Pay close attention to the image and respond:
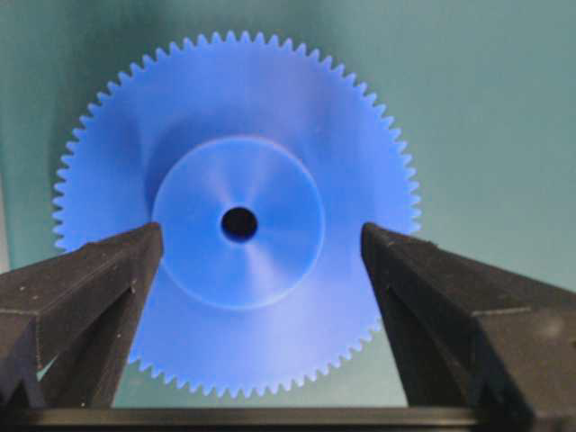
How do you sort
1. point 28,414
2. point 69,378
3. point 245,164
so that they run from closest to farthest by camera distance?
point 28,414, point 69,378, point 245,164

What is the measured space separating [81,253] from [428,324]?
0.077 metres

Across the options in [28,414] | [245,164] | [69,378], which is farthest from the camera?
[245,164]

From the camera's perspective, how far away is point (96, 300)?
0.117 m

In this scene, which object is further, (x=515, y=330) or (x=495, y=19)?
(x=495, y=19)

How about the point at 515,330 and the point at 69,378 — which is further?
the point at 69,378

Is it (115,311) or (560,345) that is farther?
(115,311)

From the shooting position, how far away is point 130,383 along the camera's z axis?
20.2cm

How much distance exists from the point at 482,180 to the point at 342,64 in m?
0.064

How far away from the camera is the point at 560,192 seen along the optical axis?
7.98 inches

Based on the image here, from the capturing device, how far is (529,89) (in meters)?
0.202

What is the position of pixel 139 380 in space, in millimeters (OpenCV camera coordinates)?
(-49, 60, 202)

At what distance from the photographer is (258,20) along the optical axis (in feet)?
0.646

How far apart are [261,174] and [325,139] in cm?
2.4

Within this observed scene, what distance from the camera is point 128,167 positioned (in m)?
0.181

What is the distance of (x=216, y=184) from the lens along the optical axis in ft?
0.576

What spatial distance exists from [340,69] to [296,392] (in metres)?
0.112

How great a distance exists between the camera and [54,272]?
11.5 cm

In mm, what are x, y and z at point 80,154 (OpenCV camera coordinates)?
(-63, -18, 182)

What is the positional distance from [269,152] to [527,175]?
0.310ft

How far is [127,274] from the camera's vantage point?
13.6cm

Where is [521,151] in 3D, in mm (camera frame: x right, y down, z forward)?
(86, -21, 202)
